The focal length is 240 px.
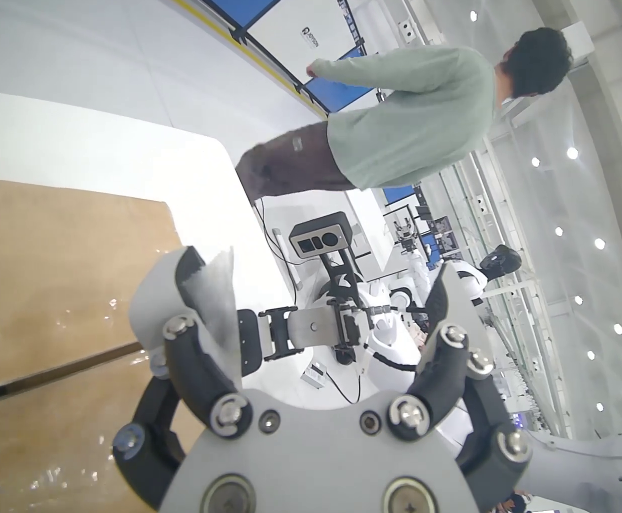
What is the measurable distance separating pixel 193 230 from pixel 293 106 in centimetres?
334.0

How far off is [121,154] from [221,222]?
0.198 m

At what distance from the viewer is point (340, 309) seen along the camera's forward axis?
0.683 feet

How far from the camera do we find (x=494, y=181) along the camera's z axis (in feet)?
16.147

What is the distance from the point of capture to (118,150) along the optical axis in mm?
358

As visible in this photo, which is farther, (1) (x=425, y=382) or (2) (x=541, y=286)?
(2) (x=541, y=286)

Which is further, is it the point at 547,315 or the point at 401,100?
the point at 547,315

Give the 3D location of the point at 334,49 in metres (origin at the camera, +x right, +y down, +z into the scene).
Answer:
(0.302, -2.730, 3.010)

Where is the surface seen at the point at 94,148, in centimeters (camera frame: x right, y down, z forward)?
(-30.9, -15.4, 33.0)

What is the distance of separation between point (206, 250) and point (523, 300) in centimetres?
676.6

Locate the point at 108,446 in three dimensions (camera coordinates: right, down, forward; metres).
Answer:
(-0.120, 0.112, 0.134)

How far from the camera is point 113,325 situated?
15.8 centimetres

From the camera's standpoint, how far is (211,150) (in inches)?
21.38

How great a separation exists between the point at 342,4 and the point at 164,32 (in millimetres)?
2047

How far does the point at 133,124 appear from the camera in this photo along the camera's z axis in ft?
1.294

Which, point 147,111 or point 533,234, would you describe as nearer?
point 147,111

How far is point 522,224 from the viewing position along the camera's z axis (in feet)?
15.594

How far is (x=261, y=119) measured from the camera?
7.515 ft

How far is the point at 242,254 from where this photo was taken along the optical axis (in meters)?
0.528

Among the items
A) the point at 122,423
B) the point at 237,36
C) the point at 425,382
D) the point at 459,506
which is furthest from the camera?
the point at 237,36

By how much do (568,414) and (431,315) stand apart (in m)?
8.103

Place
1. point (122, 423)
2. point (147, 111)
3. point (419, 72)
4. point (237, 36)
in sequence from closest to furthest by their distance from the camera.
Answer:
point (122, 423)
point (419, 72)
point (147, 111)
point (237, 36)

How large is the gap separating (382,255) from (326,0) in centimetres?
275.3
